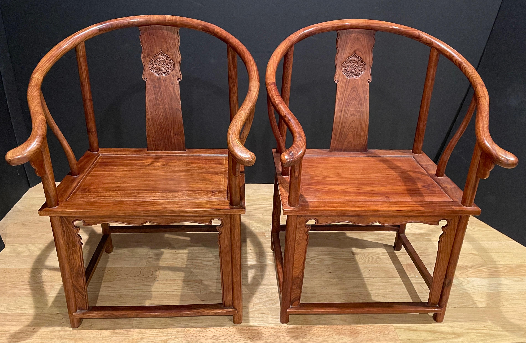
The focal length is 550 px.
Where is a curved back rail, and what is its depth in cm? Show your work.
Location: (77, 40)
Edges: (32, 114), (258, 84)
Apparent span = √((258 - 32)² + (114 - 84)²) = 228 px
True span ≈ 59.5 cm
Distance = focal length · true span / apparent span = 550 · 59.5 / 228 = 143.5 cm
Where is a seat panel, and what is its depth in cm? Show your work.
Location: (370, 185)
Edges: (279, 177), (479, 210)
Apparent span = √((479 - 279)² + (210 - 177)²) = 203 px
True span ≈ 57.5 cm
Distance = focal length · true span / apparent span = 550 · 57.5 / 203 = 155.8 cm
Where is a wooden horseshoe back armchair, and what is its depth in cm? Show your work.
Location: (144, 171)
Edges: (136, 316), (155, 15)
Apparent span = √((155 - 136)² + (316 - 15)²) = 302 px
True span ≈ 84.6 cm
Distance = focal length · true span / apparent span = 550 · 84.6 / 302 = 154.1 cm
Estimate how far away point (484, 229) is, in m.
2.072
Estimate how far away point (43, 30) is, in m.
1.987
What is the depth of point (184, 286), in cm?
174.7
